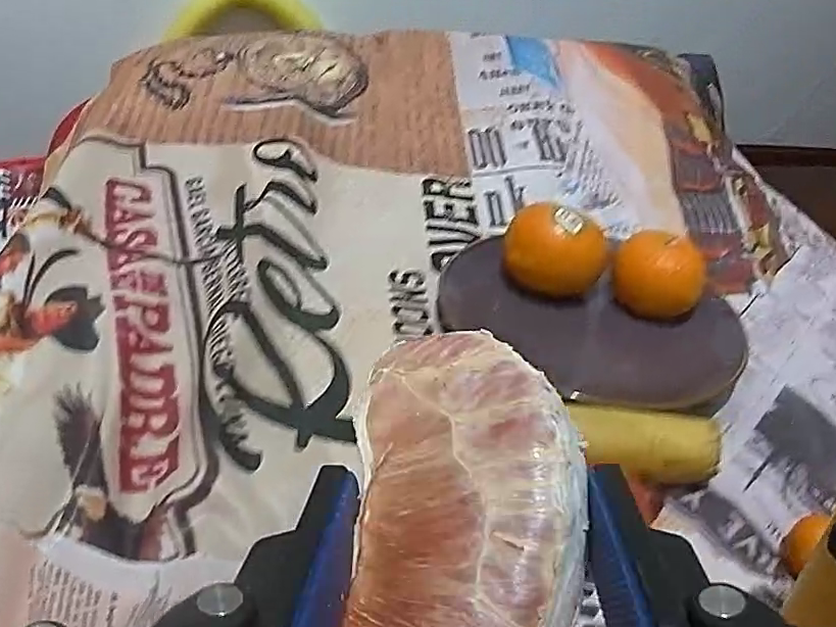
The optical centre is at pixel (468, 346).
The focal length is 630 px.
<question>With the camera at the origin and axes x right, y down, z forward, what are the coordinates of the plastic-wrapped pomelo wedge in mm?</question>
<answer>[-1, 40, 103]</answer>
